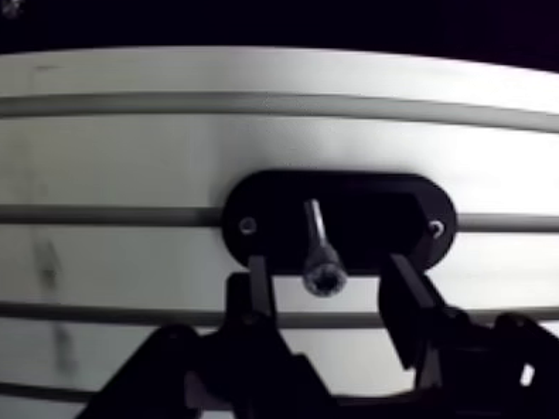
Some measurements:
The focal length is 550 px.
What distance is the spot at pixel (452,218) from the camera at in cm? Digits only.
23.5
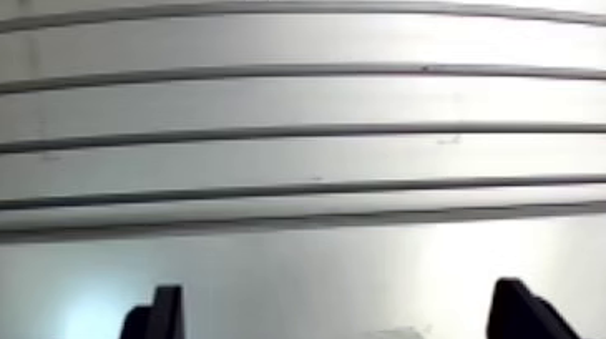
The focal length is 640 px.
What distance is the spot at pixel (98,118) from the camera at in cm? Digits only.
48.3
